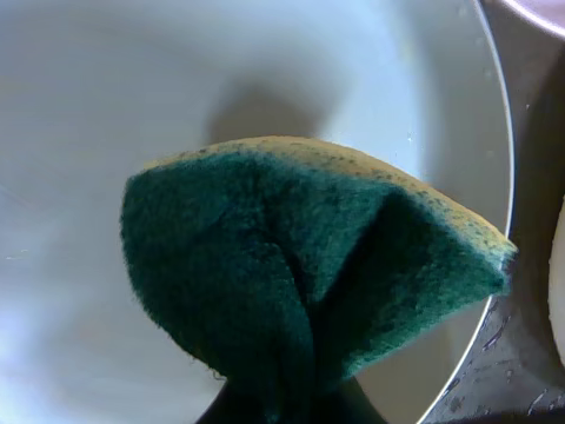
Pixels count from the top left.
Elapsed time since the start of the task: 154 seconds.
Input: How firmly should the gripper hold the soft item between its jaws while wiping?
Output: Firmly, but without tearing it.
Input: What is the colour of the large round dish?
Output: The dish is white, with a slightly bluish tint.
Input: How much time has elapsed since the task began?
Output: 154 seconds
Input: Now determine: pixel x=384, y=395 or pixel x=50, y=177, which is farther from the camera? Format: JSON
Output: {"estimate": "pixel x=384, y=395"}
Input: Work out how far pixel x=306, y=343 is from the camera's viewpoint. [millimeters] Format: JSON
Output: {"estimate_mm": 75}
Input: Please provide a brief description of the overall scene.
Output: A gripper at the bottom of the view is pinching a folded sponge above a round, pale dish. The dish rests on a dark, wet-looking surface. Parts of other pale objects are visible along the right edge.
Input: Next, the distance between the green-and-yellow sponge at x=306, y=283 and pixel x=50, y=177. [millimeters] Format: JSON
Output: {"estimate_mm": 70}
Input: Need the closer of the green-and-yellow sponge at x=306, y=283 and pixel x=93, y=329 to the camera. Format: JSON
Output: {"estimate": "green-and-yellow sponge at x=306, y=283"}
